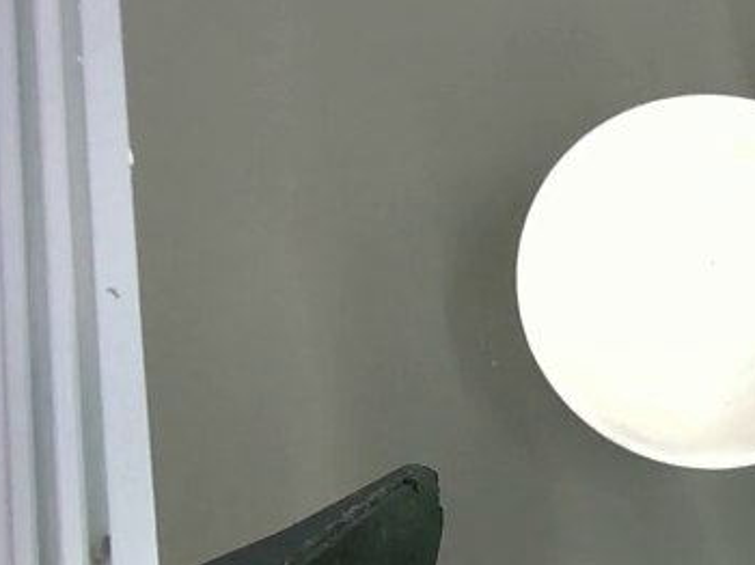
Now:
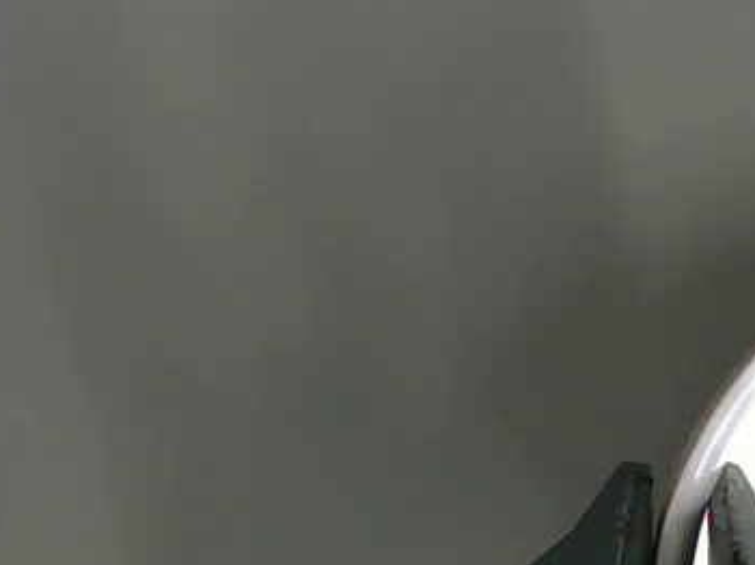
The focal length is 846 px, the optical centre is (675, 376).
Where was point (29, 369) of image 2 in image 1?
[277, 201]
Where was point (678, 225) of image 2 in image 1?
hidden
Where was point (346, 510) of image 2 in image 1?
[430, 275]
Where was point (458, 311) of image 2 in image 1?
[497, 173]
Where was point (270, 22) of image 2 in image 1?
[412, 38]
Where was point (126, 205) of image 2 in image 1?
[334, 123]
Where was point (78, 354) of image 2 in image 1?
[302, 194]
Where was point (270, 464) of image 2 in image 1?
[392, 250]
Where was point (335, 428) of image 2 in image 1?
[428, 232]
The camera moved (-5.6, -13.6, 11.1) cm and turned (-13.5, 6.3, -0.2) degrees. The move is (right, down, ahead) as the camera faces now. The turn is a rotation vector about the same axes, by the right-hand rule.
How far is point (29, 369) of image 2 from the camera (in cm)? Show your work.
Match in image 1: (277, 201)
Lens distortion: too large to triangulate
Depth ≈ 16.3 cm
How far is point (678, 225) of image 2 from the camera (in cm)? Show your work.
Match in image 1: hidden, so can't triangulate
Depth ≈ 17.8 cm
